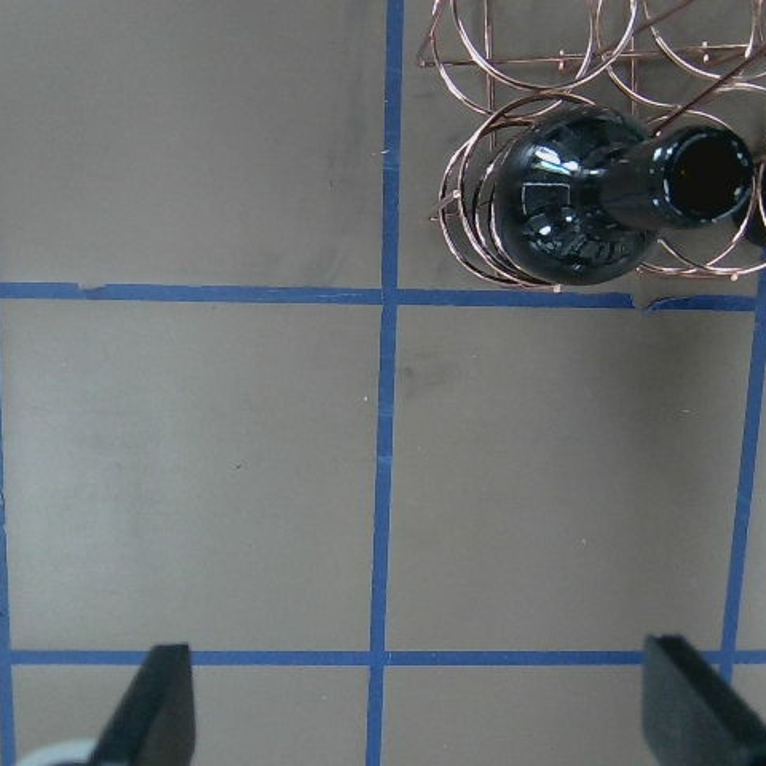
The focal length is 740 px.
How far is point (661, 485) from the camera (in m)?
0.480
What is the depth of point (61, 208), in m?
0.442
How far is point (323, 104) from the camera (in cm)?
43.9
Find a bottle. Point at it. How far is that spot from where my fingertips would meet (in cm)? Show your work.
Where the fingertips would meet: pixel (413, 655), depth ≈ 16.0 cm
Bottle: pixel (586, 190), depth ≈ 27.0 cm
Forward = object depth - fingertip depth = 27.0 - 16.0 = 11.0 cm
Right of the fingertips ≈ 7.1 cm
Down from the fingertips ≈ -12.9 cm
Straight-line distance = √(forward² + right² + down²) = √(11.0² + 7.1² + (-12.9)²) = 18.4 cm
